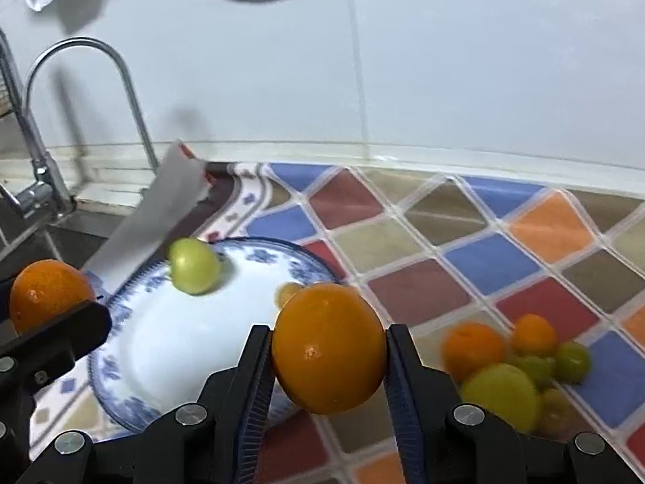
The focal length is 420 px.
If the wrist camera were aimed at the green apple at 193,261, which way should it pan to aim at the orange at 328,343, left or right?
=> right
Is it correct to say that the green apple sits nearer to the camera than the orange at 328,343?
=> no
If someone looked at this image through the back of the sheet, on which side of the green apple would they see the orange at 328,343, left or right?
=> left
